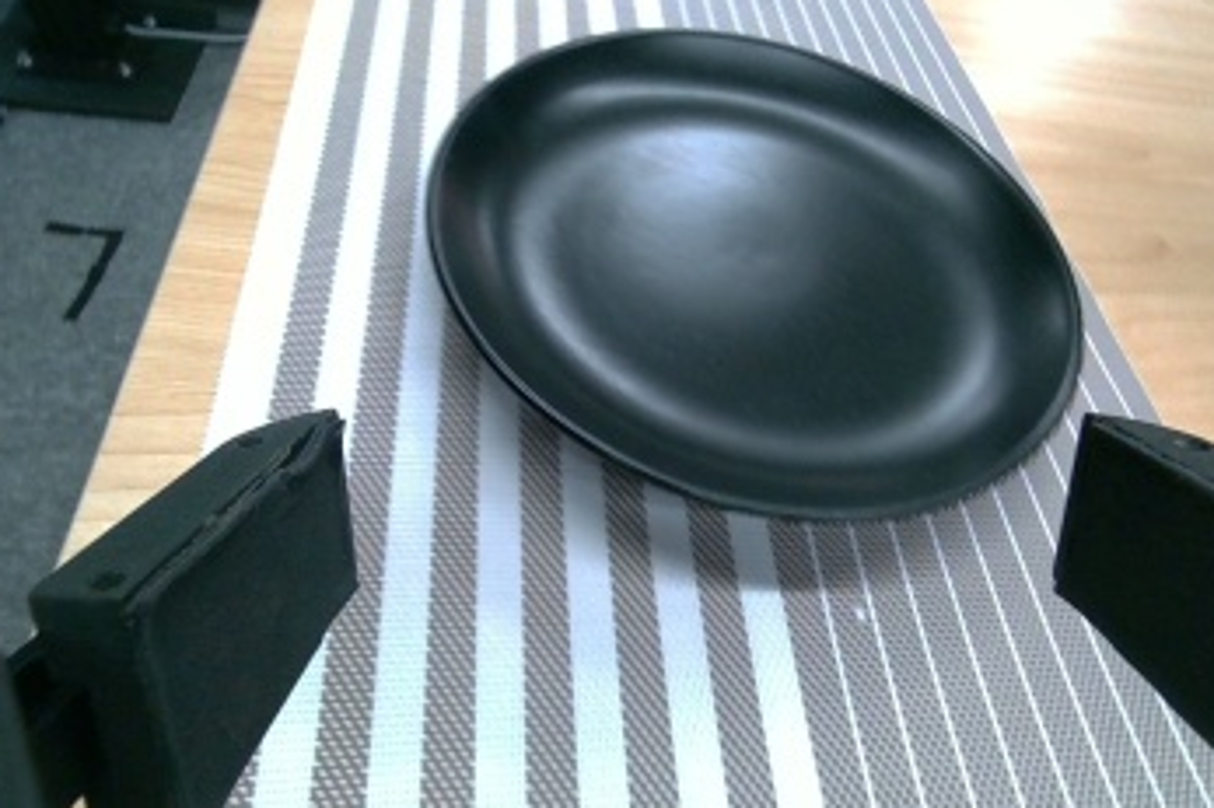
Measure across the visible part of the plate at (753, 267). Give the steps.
Actual size ≈ 20.2 cm
Edge pixels: (451, 123), (1052, 423)
Size in pixels = √((1052 - 451)² + (423 - 123)²) = 672 px
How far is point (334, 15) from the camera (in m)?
0.31
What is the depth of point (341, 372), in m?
0.22
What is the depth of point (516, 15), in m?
0.33
